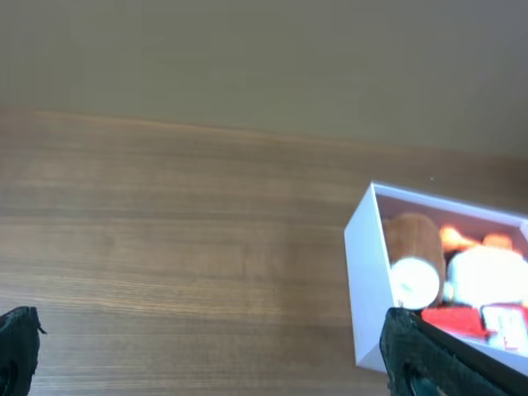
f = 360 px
Question: What's the remaining forward stroke to the brown plush?
A) 563 millimeters B) 273 millimeters
Answer: B

Question: Would the gripper have to move left or right to meet the brown plush?
A) right B) left
Answer: A

